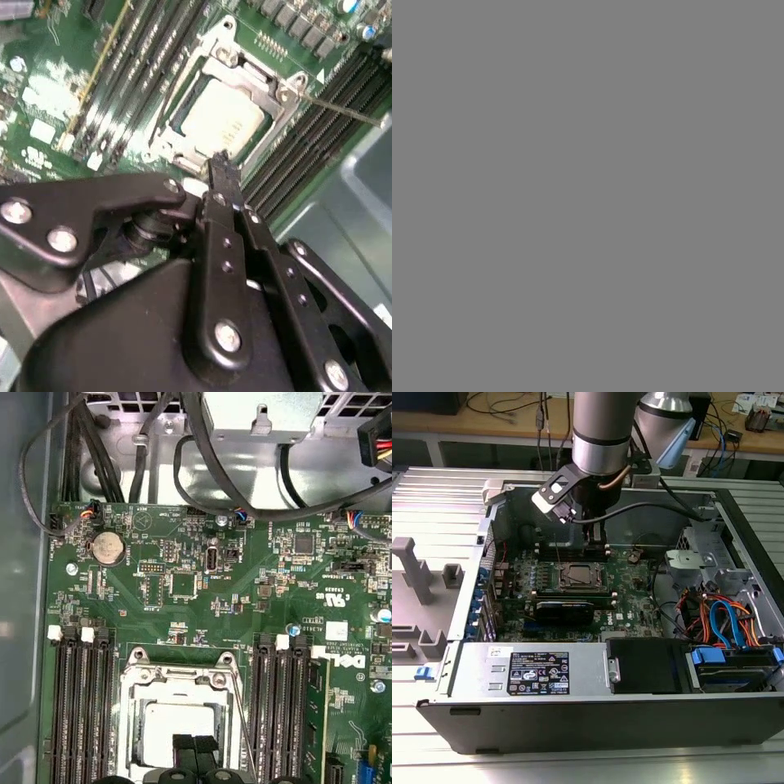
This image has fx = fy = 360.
- sensor-to-silver cpu cover located at [179, 679] distance: 218 mm
- depth reading for the spot at pixel [306, 702]: 218 mm
- the spot at pixel [197, 405]-the spot at pixel [223, 725] closer to camera: The spot at pixel [197, 405]
- distance from camera to the spot at pixel [142, 428]: 239 mm
- camera range to the spot at pixel [99, 663]: 222 mm
- d(the silver cpu cover located at [179, 679], the spot at pixel [81, 656]): 64 mm
- estimated depth of the spot at pixel [17, 676]: 194 mm
- depth at the spot at pixel [81, 656]: 220 mm
